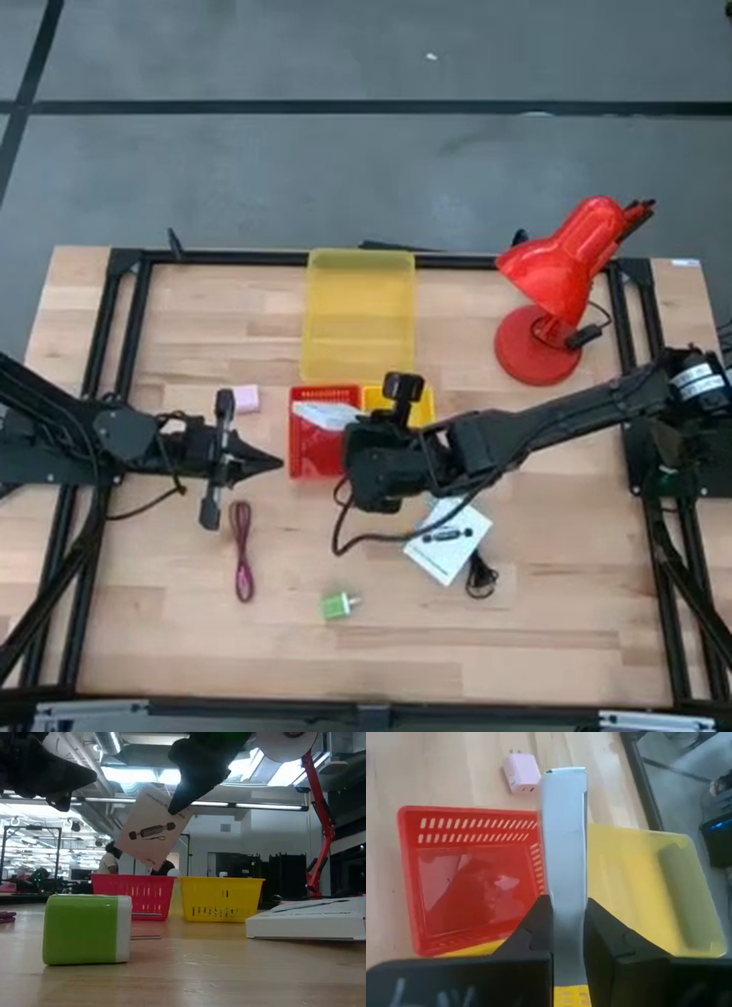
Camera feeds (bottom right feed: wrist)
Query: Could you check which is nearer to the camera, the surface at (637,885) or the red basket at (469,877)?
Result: the red basket at (469,877)
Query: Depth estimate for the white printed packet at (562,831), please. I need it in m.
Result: ~0.091 metres
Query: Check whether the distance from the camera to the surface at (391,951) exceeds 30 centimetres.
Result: nope
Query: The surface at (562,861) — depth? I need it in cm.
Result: ~9.3 centimetres
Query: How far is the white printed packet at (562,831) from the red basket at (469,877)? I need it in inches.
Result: ~7.4 inches
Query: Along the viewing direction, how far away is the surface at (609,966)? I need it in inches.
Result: ~2.7 inches
